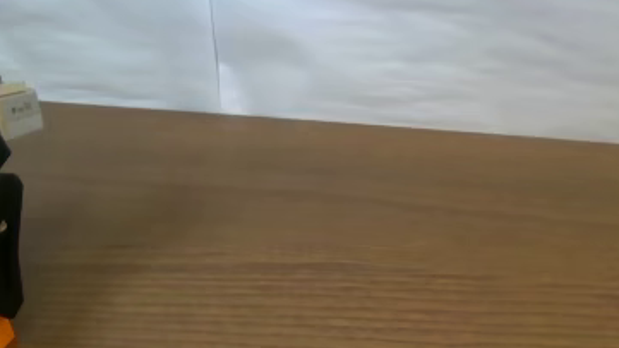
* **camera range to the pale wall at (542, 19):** 55.3 centimeters
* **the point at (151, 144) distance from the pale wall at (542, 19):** 41.3 centimeters
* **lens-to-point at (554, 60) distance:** 56.9 centimeters
